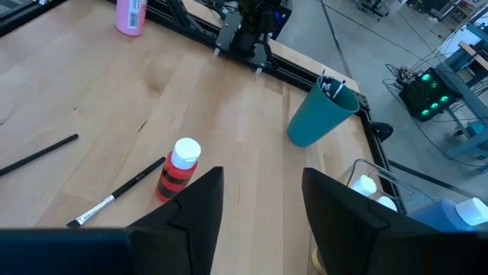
Which one is less deep in the scene, the white cap @ column 187, row 150 or the pink paint bottle?
Answer: the white cap
What depth does the camera see the teal cup at (inches)?
Answer: 16.2 in
Could you tell me the width of the white cap @ column 187, row 150 (inches)?
Answer: 1.0 in
What distance is there between the white cap @ column 187, row 150 and the teal cup @ column 322, row 111 (inches)?
Answer: 10.0 in
